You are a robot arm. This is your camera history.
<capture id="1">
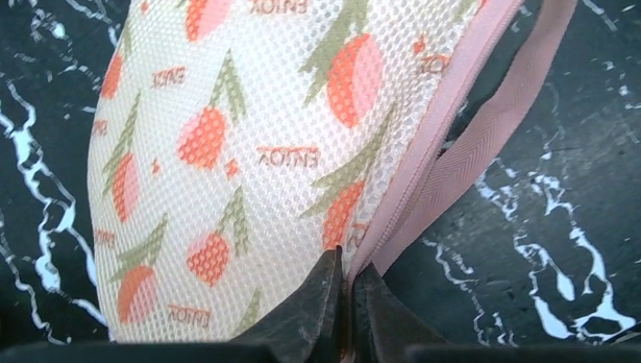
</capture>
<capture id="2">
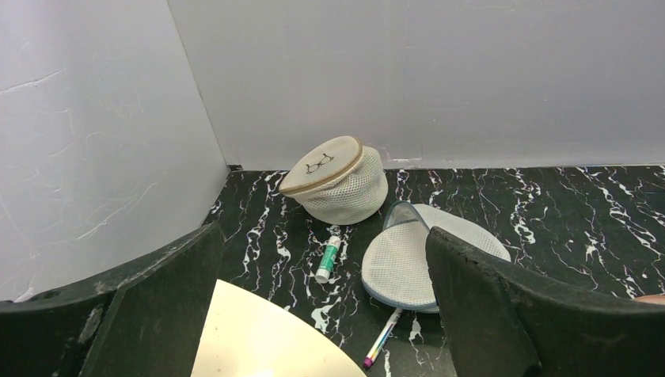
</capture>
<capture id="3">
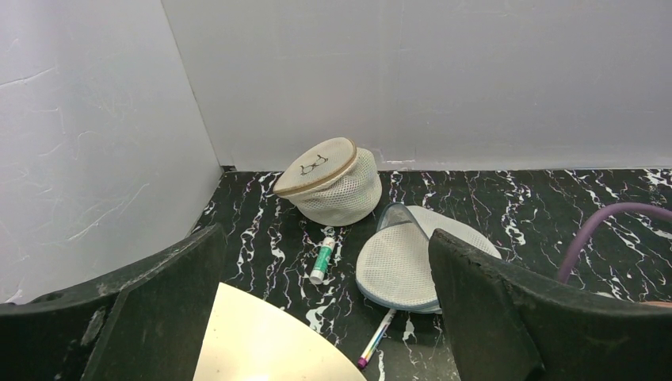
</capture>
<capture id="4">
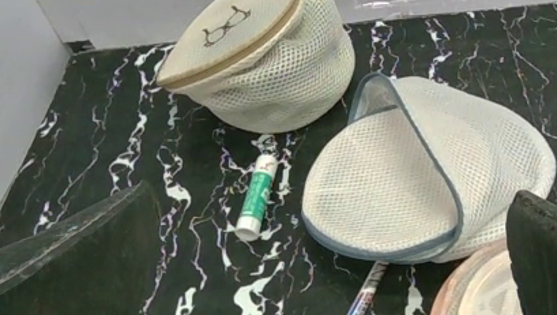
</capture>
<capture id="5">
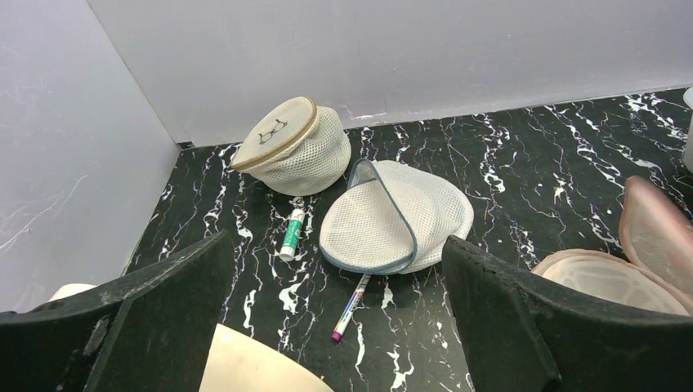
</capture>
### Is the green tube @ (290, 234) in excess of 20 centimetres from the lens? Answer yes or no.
yes

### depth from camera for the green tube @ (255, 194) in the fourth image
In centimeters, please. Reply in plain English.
Relative to the camera, the green tube @ (255, 194) in the fourth image sits at a depth of 51.1 centimetres.

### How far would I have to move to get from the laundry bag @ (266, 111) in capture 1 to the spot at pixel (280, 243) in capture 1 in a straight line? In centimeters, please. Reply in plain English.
The direct distance between the laundry bag @ (266, 111) in capture 1 and the spot at pixel (280, 243) in capture 1 works out to 4.7 centimetres.

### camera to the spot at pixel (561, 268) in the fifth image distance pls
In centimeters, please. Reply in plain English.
The camera is separated from the spot at pixel (561, 268) in the fifth image by 40.1 centimetres.

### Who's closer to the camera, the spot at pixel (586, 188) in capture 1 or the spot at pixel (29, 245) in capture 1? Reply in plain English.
Measured from the camera, the closer of the spot at pixel (586, 188) in capture 1 and the spot at pixel (29, 245) in capture 1 is the spot at pixel (586, 188) in capture 1.

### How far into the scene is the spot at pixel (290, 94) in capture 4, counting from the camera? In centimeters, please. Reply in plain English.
The spot at pixel (290, 94) in capture 4 appears at a camera distance of 54.0 centimetres.

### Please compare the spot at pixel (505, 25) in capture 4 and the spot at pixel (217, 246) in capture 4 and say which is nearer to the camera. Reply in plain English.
Comparing the spot at pixel (505, 25) in capture 4 with the spot at pixel (217, 246) in capture 4, the nearer to the camera is the spot at pixel (217, 246) in capture 4.

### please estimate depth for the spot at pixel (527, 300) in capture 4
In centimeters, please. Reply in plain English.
The spot at pixel (527, 300) in capture 4 lies at roughly 12.8 centimetres from the camera.

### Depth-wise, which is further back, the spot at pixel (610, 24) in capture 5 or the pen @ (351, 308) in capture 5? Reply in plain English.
Between the spot at pixel (610, 24) in capture 5 and the pen @ (351, 308) in capture 5, the greater distance from the camera belongs to the spot at pixel (610, 24) in capture 5.

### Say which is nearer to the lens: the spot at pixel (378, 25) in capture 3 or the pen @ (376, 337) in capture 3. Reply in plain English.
Of the pen @ (376, 337) in capture 3 and the spot at pixel (378, 25) in capture 3, the one nearer the lens is the pen @ (376, 337) in capture 3.

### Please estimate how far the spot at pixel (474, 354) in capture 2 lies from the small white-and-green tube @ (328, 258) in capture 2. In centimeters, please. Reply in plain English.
The vector from the spot at pixel (474, 354) in capture 2 to the small white-and-green tube @ (328, 258) in capture 2 has a length of 42.8 centimetres.

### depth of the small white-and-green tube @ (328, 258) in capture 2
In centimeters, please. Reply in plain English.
The small white-and-green tube @ (328, 258) in capture 2 sits 52.1 centimetres from the camera.

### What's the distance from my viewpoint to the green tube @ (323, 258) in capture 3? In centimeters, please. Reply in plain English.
The green tube @ (323, 258) in capture 3 has a depth from the camera of 52.7 centimetres.

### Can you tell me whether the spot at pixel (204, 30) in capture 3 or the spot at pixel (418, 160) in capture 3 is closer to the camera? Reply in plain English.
Of the spot at pixel (418, 160) in capture 3 and the spot at pixel (204, 30) in capture 3, the one nearer the lens is the spot at pixel (204, 30) in capture 3.

